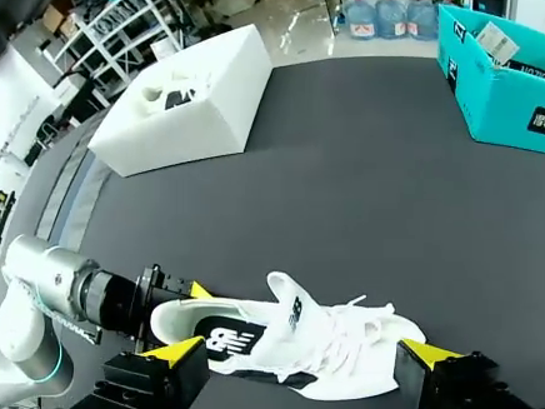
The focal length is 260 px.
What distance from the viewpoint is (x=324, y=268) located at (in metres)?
0.325

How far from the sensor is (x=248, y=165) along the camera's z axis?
462 millimetres

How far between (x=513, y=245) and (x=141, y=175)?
738 millimetres

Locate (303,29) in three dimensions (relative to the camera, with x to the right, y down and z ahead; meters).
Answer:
(0.276, -2.033, 2.520)

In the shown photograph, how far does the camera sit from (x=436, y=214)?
30.6 cm

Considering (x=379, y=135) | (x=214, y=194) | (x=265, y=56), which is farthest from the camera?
(x=265, y=56)

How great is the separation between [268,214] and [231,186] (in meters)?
0.096

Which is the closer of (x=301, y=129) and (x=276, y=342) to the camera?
(x=276, y=342)

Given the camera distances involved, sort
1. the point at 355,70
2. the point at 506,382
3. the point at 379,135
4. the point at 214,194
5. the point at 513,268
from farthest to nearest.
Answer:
the point at 355,70 → the point at 214,194 → the point at 379,135 → the point at 513,268 → the point at 506,382

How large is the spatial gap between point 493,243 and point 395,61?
1.513 feet

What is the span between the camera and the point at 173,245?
43.5 centimetres

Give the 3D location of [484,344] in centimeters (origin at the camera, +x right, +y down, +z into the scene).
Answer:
(25.0, 15.7, 20.1)

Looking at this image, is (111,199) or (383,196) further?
(111,199)

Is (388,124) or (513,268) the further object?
(388,124)

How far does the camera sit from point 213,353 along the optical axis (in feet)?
0.884

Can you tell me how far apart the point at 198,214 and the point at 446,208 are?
0.396 meters

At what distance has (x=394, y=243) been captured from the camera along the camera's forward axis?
0.309 metres

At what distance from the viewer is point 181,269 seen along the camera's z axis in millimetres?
403

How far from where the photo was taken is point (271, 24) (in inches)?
114.90

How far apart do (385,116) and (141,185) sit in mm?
533

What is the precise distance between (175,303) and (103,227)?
1.444ft

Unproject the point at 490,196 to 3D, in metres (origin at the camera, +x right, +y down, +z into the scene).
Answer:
(0.314, -0.026, 0.287)

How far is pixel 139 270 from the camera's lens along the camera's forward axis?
1.442ft
